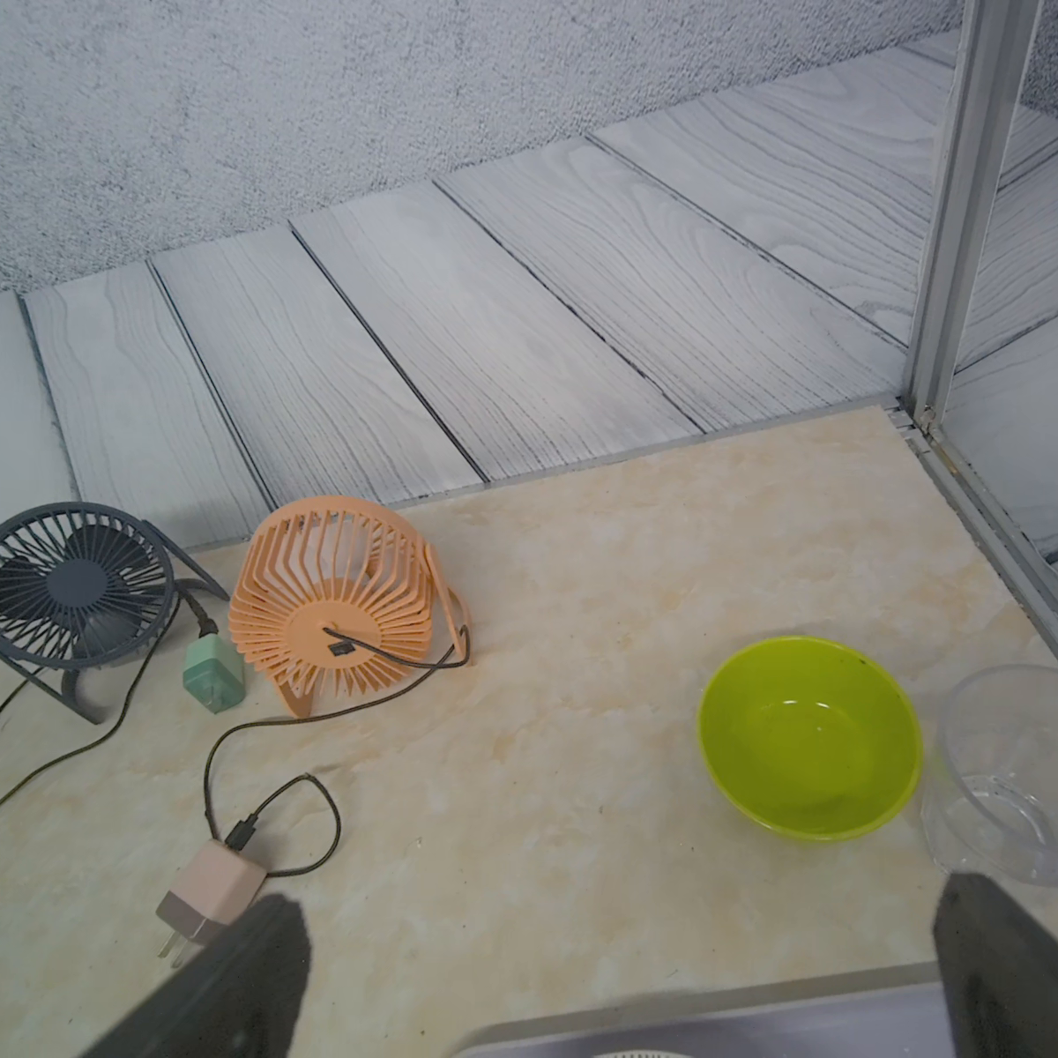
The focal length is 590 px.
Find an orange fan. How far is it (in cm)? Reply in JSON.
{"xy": [343, 570], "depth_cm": 36.8}
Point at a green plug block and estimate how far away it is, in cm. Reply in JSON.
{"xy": [214, 670], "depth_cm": 45.0}
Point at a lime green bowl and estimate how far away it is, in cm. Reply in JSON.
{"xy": [808, 721], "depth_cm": 35.4}
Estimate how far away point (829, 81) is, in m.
0.417
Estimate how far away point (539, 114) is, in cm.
41.9
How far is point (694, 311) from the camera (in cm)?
51.3
